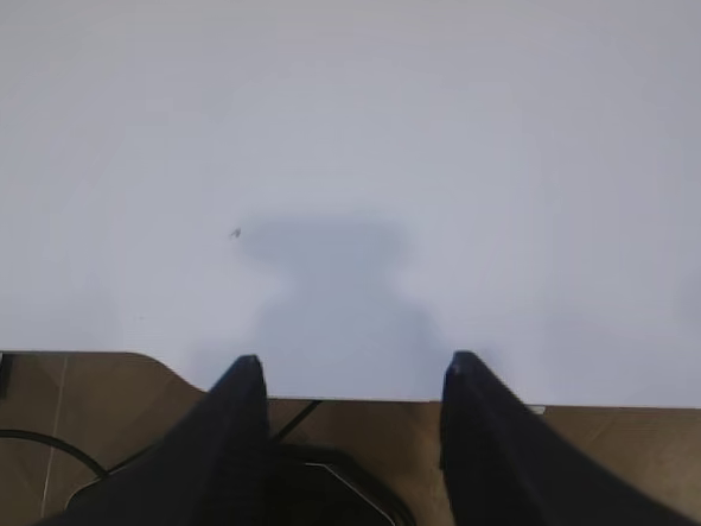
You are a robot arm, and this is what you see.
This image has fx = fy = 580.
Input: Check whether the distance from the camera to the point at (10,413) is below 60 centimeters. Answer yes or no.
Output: no
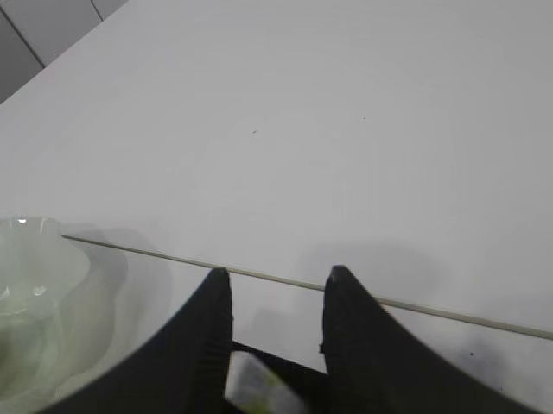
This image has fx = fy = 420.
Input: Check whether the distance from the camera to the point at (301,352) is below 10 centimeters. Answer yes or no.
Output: no
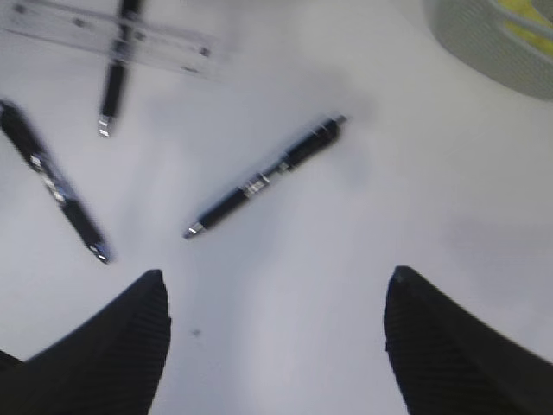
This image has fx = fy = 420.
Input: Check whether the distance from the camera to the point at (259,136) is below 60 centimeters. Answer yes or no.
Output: yes
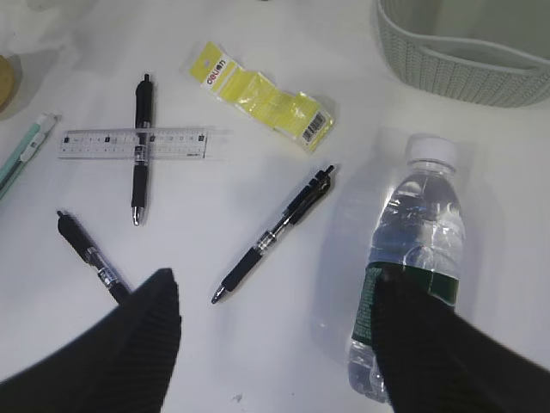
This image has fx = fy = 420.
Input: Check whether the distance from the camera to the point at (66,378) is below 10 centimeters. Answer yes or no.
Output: yes
